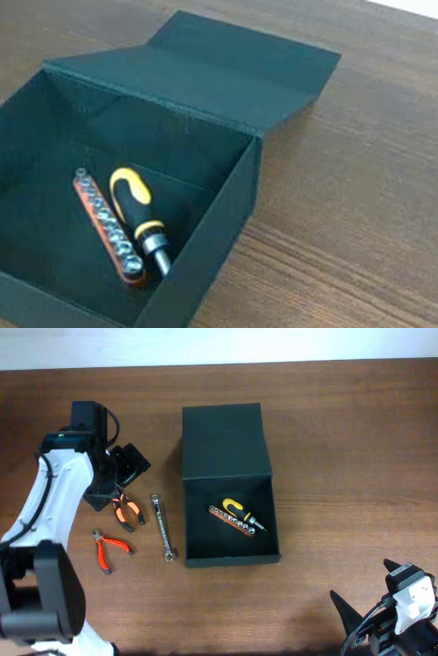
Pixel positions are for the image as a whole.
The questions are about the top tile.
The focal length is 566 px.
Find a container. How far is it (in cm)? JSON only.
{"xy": [26, 288], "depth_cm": 33.6}
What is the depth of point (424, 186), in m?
0.497
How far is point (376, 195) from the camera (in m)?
0.490
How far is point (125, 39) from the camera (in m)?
0.640
